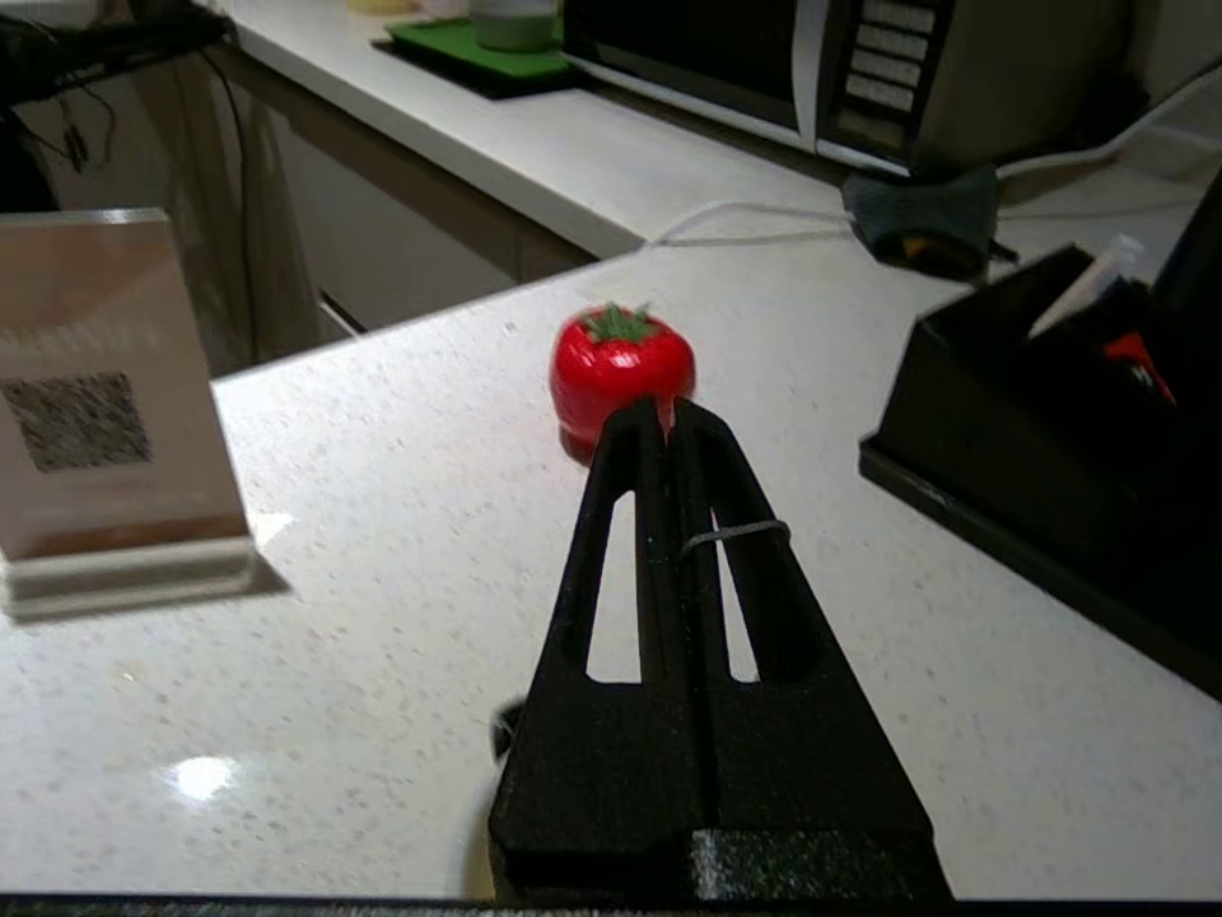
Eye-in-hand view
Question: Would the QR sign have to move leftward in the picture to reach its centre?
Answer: no

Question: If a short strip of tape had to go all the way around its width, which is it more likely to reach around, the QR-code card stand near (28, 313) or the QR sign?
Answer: the QR sign

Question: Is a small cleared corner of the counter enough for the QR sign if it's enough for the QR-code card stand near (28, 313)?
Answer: yes

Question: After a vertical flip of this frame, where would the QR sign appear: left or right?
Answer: left

